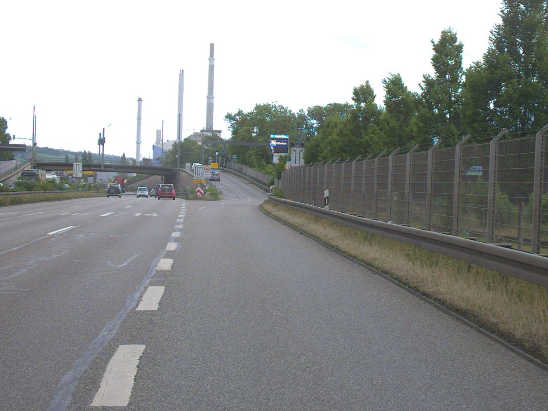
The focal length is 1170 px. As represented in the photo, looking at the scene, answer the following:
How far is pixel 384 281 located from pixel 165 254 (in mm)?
7399

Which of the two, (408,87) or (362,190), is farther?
(408,87)

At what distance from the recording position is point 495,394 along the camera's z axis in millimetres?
8635

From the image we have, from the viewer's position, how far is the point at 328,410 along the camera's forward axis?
7.91 meters

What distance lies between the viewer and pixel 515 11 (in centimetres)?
2826

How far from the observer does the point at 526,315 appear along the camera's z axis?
39.0 ft

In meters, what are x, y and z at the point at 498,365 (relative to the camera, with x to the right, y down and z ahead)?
(1.90, 1.35, 9.95)

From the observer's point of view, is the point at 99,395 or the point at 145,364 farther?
the point at 145,364

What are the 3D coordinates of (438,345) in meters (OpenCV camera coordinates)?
(1.56, 1.31, 11.11)

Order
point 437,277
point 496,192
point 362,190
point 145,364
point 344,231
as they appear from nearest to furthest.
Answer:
point 145,364, point 437,277, point 496,192, point 344,231, point 362,190

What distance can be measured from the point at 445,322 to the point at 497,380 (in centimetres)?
371

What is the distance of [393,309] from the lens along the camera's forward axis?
560 inches

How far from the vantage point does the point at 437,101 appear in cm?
3603

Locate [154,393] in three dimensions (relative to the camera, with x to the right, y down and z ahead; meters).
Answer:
(-0.87, 1.35, 8.50)

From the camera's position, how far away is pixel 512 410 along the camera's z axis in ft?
26.4

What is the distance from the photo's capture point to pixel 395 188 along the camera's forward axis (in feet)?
94.2

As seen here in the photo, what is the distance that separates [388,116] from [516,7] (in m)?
23.3

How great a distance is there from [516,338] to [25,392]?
4660 millimetres

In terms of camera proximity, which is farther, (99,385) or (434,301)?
(434,301)

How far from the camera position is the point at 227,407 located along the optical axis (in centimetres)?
806

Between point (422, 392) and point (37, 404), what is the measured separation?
2780 mm

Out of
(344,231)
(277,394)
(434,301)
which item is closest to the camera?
(277,394)

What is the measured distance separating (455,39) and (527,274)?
79.7 ft
